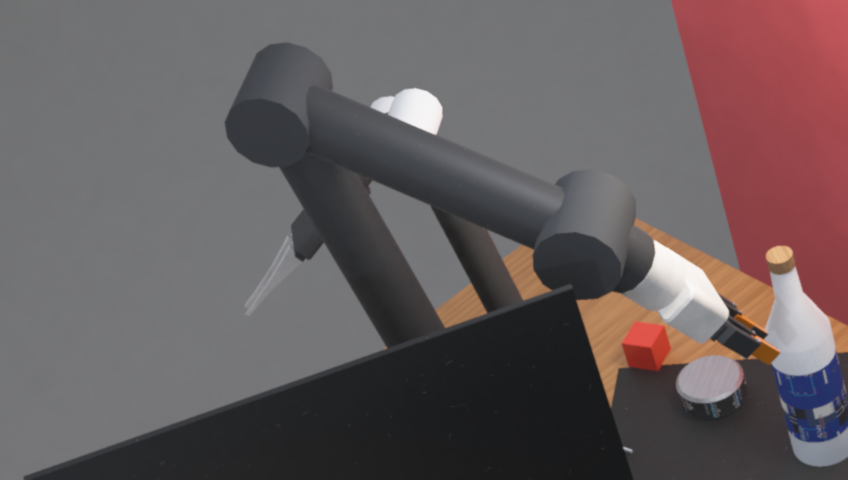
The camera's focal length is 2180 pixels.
the bottle at column 806, row 368 distance from lens (feet): 8
viewer distance to the can at column 711, row 387 (feet): 9
deeper object, pixel column 535, row 262 vs pixel column 637, row 360: pixel column 637, row 360
shallower of the cube at column 646, row 346 and pixel column 427, row 139: pixel column 427, row 139
d(pixel column 364, row 463, pixel column 427, row 139) (feet): 1
